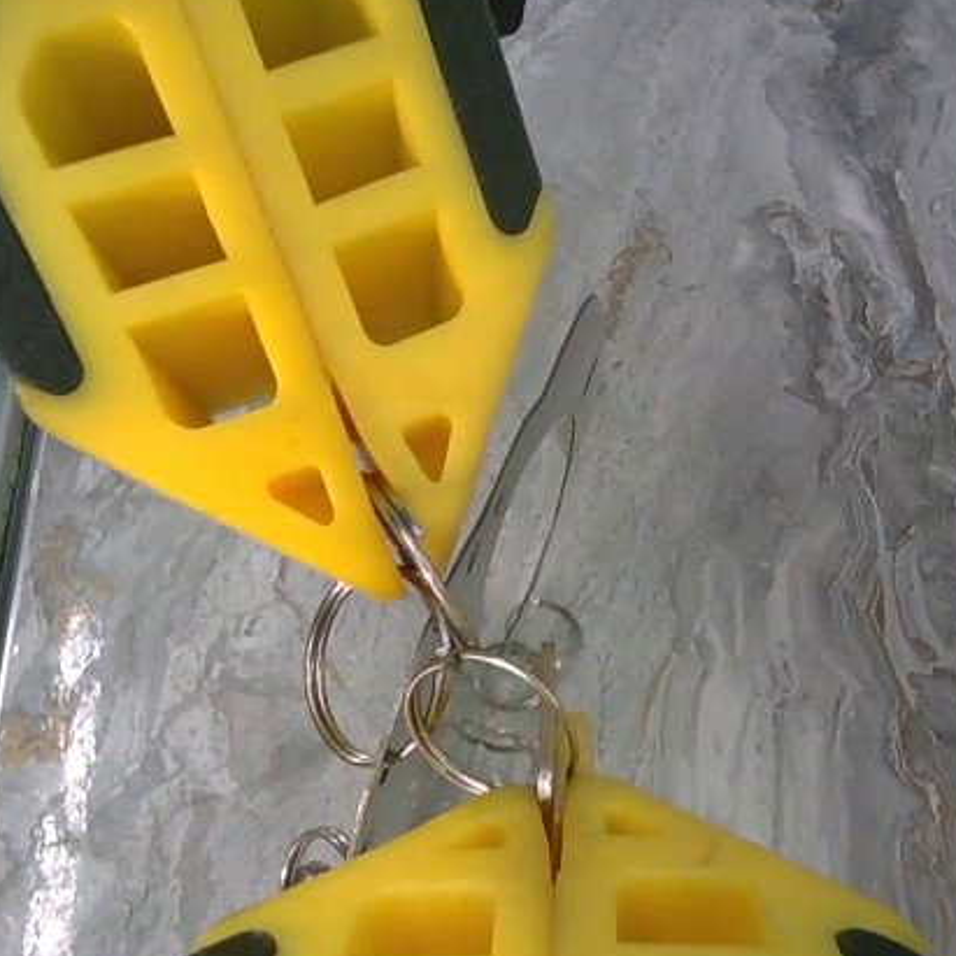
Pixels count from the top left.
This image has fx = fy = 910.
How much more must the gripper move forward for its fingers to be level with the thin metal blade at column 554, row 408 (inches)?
8.8
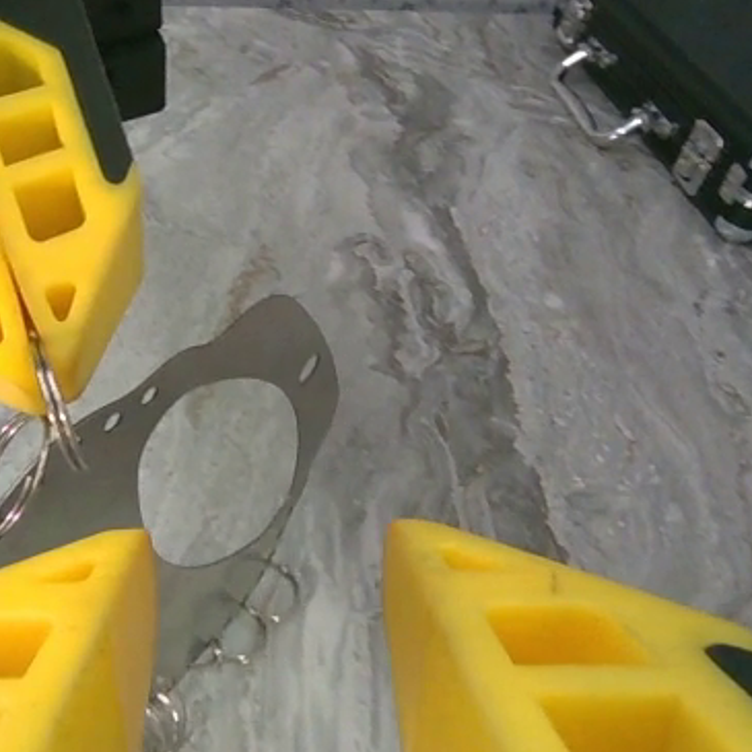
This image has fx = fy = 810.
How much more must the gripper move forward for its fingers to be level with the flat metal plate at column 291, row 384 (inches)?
9.2
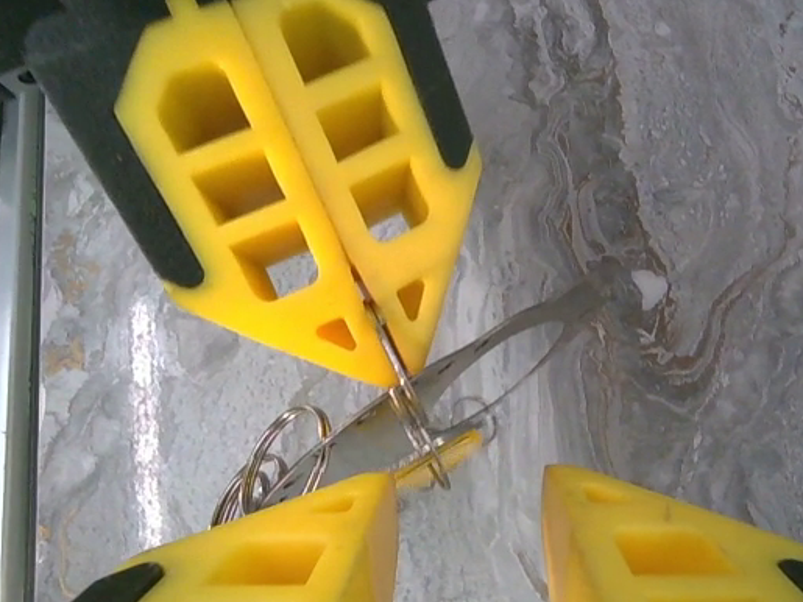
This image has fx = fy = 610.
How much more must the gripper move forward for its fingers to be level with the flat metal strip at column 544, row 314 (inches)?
7.6
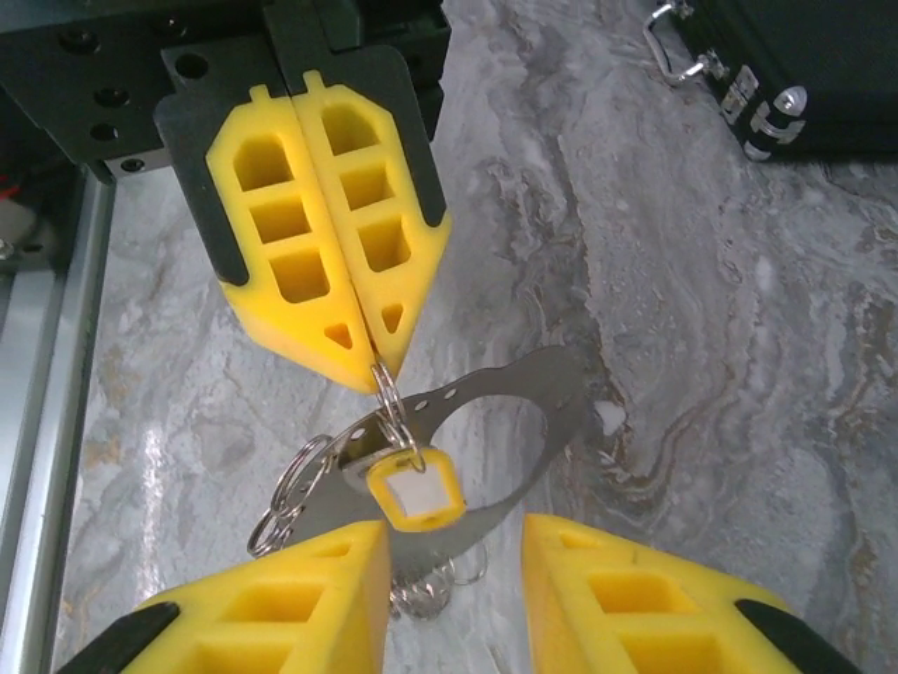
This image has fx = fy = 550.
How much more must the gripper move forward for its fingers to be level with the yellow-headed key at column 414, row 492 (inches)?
1.2
